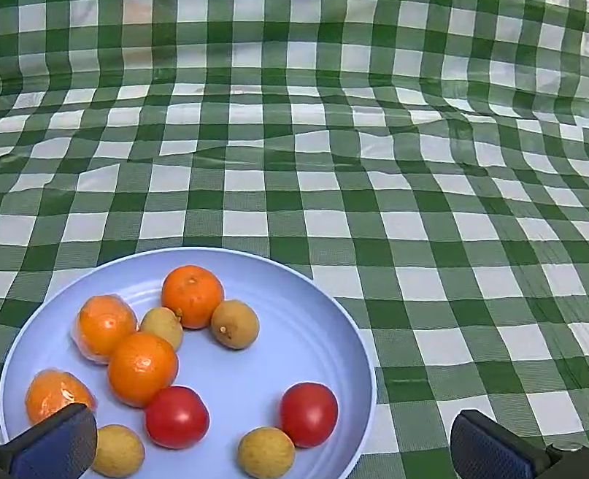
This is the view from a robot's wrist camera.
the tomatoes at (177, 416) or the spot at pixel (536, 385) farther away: The spot at pixel (536, 385)
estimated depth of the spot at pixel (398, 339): 0.331 metres
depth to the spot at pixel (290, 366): 0.300 metres
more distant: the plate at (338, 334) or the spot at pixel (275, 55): The spot at pixel (275, 55)
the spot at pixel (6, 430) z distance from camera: 0.225 metres
